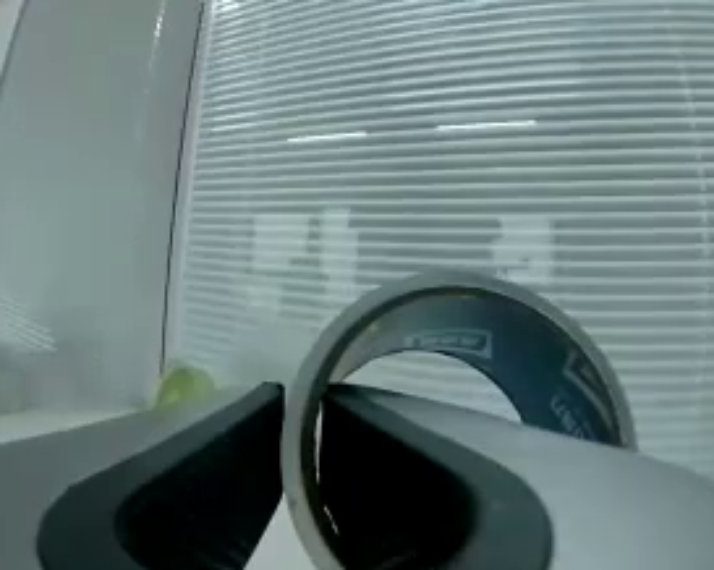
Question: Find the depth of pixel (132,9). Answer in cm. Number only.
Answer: 72.7

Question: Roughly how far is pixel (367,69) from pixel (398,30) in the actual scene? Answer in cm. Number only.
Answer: 8.4

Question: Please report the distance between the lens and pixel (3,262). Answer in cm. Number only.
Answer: 91.7

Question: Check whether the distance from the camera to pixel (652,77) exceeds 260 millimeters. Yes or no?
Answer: Yes

